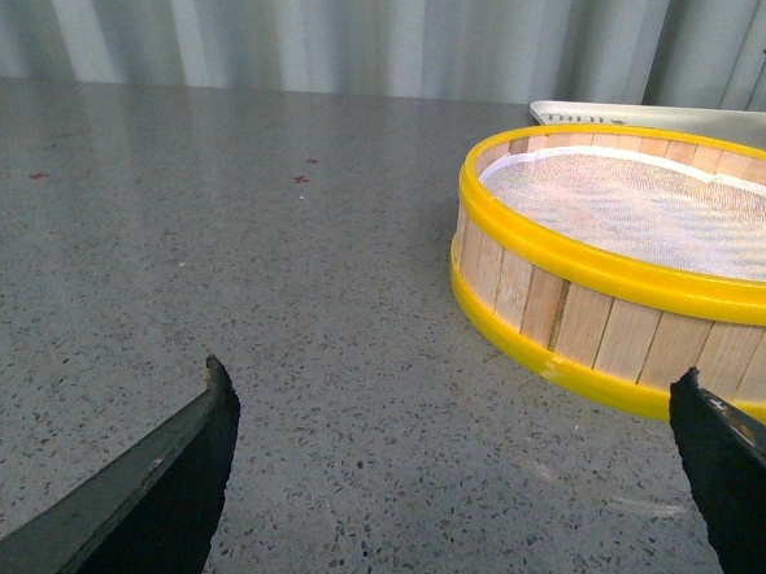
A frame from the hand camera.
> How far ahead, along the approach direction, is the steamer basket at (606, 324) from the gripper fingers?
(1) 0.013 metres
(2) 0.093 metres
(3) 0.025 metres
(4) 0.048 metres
2
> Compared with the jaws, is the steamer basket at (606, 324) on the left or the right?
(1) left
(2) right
2
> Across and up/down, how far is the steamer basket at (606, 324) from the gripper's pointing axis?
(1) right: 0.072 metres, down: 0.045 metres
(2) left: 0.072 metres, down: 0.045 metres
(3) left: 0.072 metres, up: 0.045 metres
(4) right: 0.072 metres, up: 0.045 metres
1
